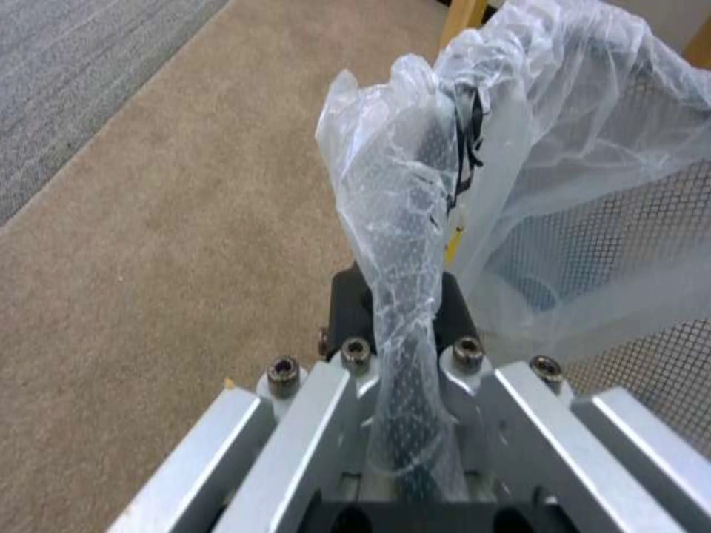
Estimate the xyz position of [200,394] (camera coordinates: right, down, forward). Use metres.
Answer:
(-0.170, 0.105, 0.396)

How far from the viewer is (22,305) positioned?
1.296 ft

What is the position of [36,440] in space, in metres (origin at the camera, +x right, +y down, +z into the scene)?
(-0.301, 0.123, 0.337)

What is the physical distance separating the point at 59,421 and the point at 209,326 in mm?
157

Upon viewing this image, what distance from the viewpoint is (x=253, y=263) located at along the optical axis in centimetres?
50.1

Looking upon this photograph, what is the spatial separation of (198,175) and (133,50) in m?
0.302

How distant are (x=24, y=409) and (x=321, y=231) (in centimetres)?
37.8

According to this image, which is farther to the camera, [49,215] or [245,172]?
[245,172]

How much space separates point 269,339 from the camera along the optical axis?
0.450 metres

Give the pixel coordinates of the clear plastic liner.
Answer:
(404, 221)

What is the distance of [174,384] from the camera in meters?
0.394

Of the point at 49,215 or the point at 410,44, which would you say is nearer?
the point at 49,215

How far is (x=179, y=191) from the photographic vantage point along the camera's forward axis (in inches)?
21.00

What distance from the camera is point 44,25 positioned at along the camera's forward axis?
65.4 centimetres

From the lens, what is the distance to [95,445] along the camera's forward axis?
0.347m

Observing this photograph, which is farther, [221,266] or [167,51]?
[167,51]

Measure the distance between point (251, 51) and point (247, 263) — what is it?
0.461 metres

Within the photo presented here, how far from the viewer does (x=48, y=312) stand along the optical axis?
399 mm
